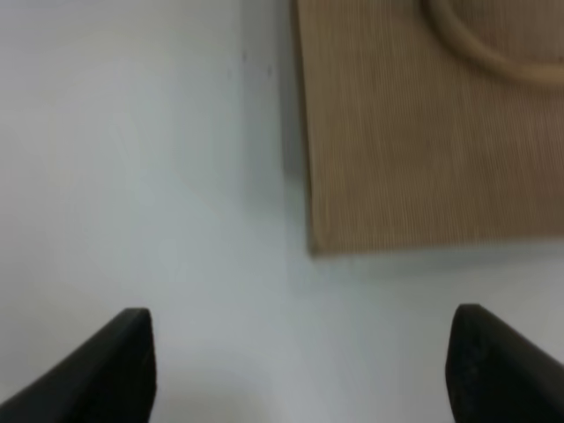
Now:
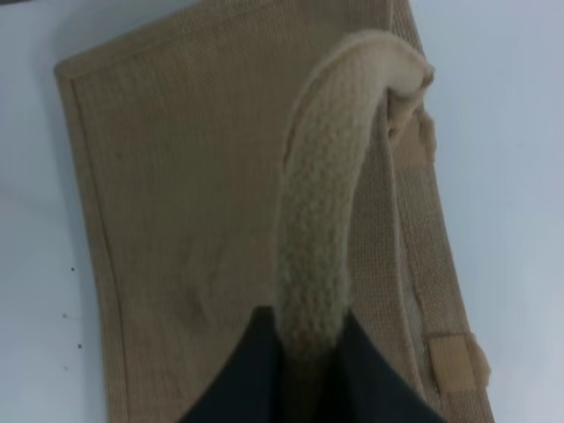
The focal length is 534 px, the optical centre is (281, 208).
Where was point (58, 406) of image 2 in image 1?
[234, 101]
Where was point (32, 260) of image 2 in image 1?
out of view
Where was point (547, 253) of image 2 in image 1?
out of view
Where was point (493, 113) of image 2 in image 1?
out of view
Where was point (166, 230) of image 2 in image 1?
out of view
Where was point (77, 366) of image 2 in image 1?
[256, 64]
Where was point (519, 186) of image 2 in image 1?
out of view
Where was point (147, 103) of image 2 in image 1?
out of view
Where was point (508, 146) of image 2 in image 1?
out of view
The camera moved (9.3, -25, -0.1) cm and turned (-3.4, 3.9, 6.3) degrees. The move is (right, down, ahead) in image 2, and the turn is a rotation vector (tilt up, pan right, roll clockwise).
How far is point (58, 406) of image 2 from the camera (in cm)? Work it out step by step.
Same point in image 1: (234, 101)
Lens distortion: small
Without the rotation = (234, 101) rotated by (3.4, -3.9, -6.3) degrees = (183, 75)
Parallax in y = 75 − 406 = -331 px
Pixels from centre = 75 − 208 = -133 px
Depth = (focal length × move down − pixels from centre × move ahead) ÷ parallax = (534 × (-25) − (-133) × (-0.1)) ÷ (-331) = (-13350 − 13.3) ÷ (-331) = -13363.3 ÷ (-331) = 40.4 cm
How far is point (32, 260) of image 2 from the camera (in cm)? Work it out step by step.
Same point in image 1: out of view, so can't triangulate
Depth by eye ≈ 40.0 cm
